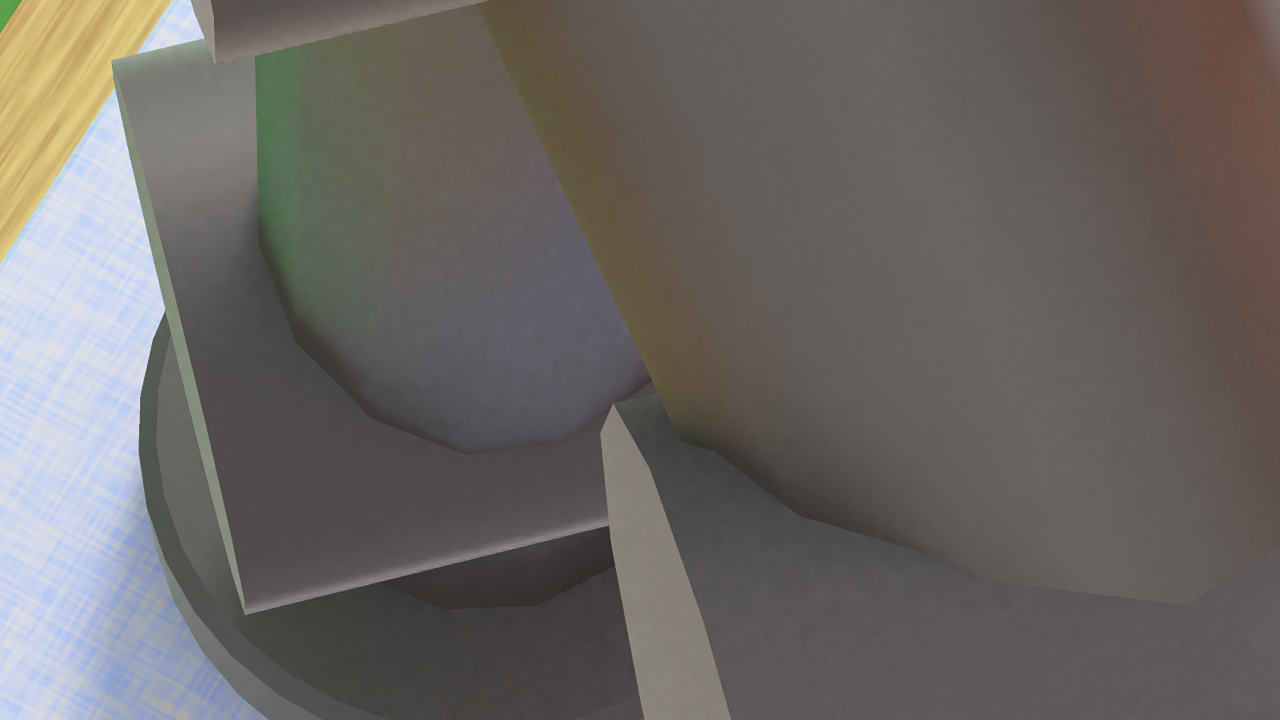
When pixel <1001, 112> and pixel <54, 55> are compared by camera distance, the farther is pixel <54, 55>.
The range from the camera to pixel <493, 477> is 104.6cm.
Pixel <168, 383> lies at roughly 116.6cm from the camera.
